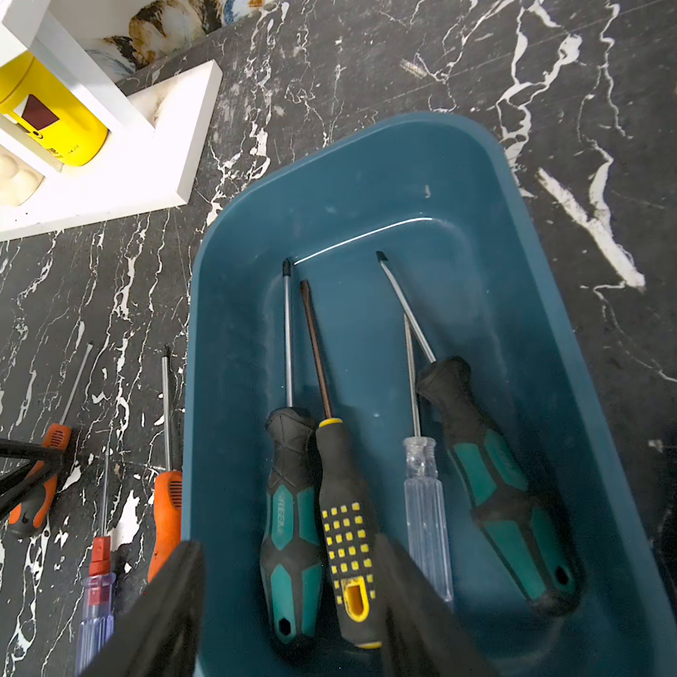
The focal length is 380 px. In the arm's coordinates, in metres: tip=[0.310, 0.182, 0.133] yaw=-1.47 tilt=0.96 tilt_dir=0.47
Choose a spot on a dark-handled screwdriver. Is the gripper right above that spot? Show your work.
Dark-handled screwdriver: pixel (348, 513)
Going straight down, the gripper lands at: (398, 540)
Gap right in the image ≈ -0.016 m
Gap up in the image ≈ 0.011 m
Image right, in the arm's axes = (cos(yaw), sin(yaw)) = (cos(-1.47), sin(-1.47)) = (0.101, -0.995)
Image up, in the arm's axes = (-sin(yaw), cos(yaw)) = (0.995, 0.101)
Move = gap right · image right + gap up · image up = -0.016 · (0.101, -0.995) + 0.011 · (0.995, 0.101) = (0.009, 0.017) m
Goal = tip + move = (0.310, 0.182) + (0.009, 0.017) = (0.319, 0.199) m
Length of the move = √(0.009² + 0.017²) = 0.019 m
Lined up (within 0.02 m)? 0.019 < 0.02, so yes
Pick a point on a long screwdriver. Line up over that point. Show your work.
Long screwdriver: pixel (510, 513)
Going straight down, the gripper lands at: (398, 540)
Gap right in the image ≈ 0.052 m
Gap up in the image ≈ 0.011 m
Image right, in the arm's axes = (cos(yaw), sin(yaw)) = (cos(-1.47), sin(-1.47)) = (0.101, -0.995)
Image up, in the arm's axes = (-sin(yaw), cos(yaw)) = (0.995, 0.101)
Move = gap right · image right + gap up · image up = 0.052 · (0.101, -0.995) + 0.011 · (0.995, 0.101) = (0.016, -0.051) m
Goal = tip + move = (0.310, 0.182) + (0.016, -0.051) = (0.326, 0.131) m
Length of the move = √(0.016² + (-0.051)²) = 0.053 m
Lined up before the move (within 0.02 m)? 0.053 ≥ 0.02, so no
